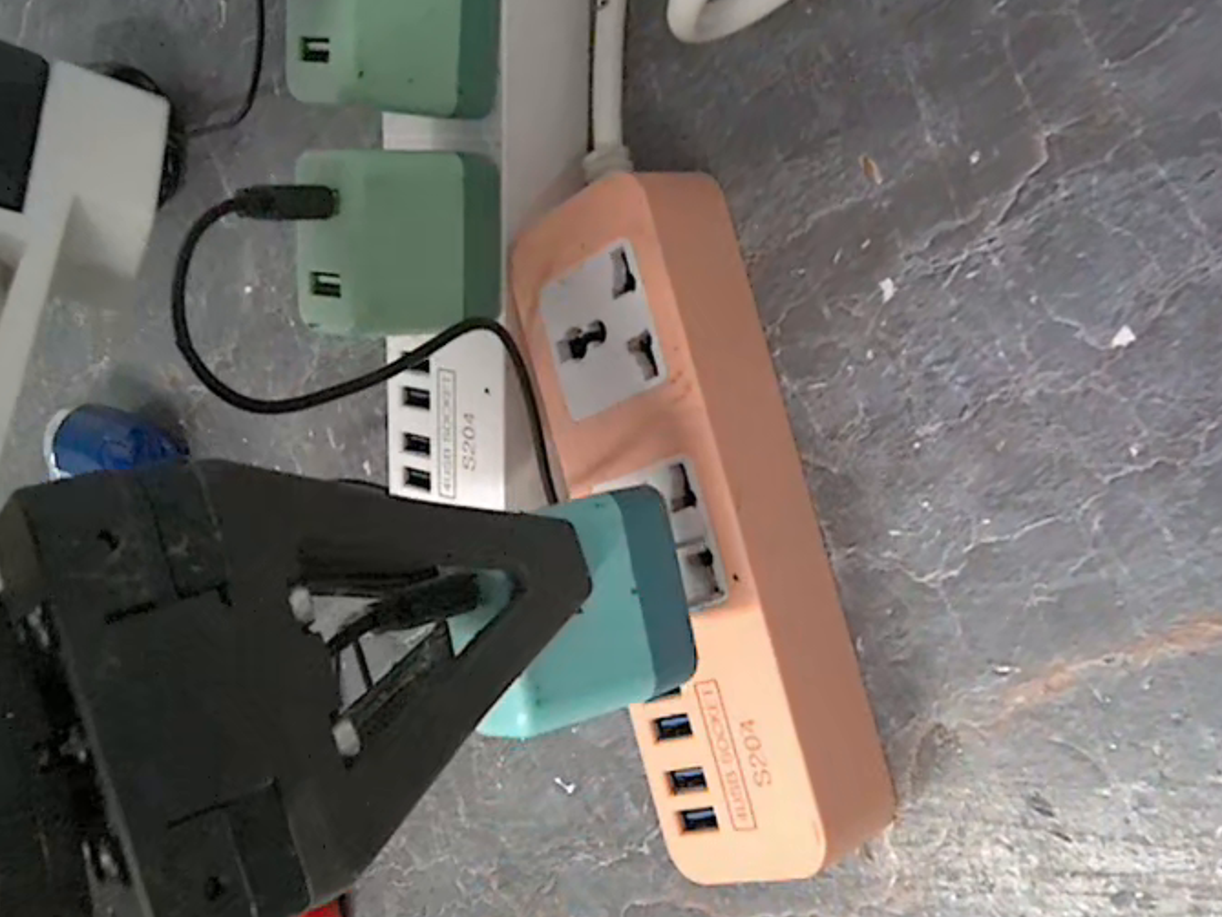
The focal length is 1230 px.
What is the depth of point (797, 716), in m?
0.280
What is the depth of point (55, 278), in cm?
21.3
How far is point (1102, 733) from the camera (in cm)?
26.0
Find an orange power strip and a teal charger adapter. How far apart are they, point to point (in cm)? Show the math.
Orange power strip: at (636, 316), depth ≈ 29.1 cm
Teal charger adapter: at (393, 21), depth ≈ 28.0 cm
Difference across the image ≈ 8.3 cm
Depth difference = 29.1 - 28.0 = 1.1 cm
Straight-line distance = √(difference across the image² + depth difference²) = √(8.3² + 1.1²) = 8.4 cm
